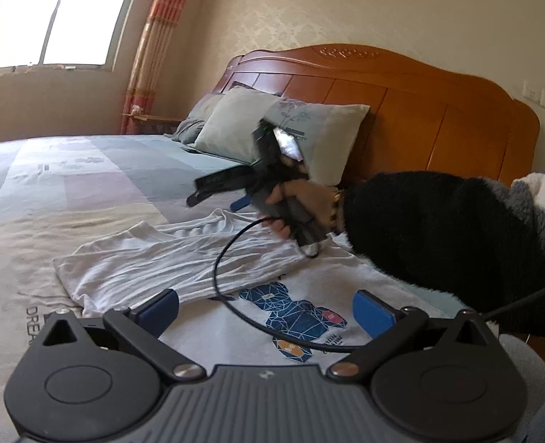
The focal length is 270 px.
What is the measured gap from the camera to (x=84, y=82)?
5.378 feet

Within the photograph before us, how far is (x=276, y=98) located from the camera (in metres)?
1.058

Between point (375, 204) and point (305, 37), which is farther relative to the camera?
point (305, 37)

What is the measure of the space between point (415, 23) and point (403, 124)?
58.0 cm

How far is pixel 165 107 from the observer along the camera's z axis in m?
2.256

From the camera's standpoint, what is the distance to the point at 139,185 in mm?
581

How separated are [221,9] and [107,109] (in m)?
1.334

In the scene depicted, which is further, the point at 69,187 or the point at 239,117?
the point at 239,117

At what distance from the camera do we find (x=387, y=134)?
0.931 meters

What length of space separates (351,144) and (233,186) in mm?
678

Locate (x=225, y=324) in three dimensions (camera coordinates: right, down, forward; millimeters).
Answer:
(-50, 111, 270)

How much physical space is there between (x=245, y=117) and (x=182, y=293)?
0.911 metres

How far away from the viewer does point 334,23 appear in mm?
1157

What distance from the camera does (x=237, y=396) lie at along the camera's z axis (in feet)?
0.173

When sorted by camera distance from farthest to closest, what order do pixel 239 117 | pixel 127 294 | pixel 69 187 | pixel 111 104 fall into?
pixel 111 104 → pixel 239 117 → pixel 69 187 → pixel 127 294

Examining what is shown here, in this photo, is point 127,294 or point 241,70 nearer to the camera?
point 127,294

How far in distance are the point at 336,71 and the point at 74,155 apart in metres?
1.173

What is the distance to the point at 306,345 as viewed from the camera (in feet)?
0.866

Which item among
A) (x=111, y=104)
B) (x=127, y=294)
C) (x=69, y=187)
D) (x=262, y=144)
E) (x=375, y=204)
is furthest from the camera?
(x=111, y=104)

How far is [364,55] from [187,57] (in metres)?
1.852

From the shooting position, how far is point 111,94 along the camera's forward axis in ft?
6.102

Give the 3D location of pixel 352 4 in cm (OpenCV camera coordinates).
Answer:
(44.2, -118.2, 105.5)

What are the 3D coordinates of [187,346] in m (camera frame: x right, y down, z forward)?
(-0.081, 0.120, 0.230)
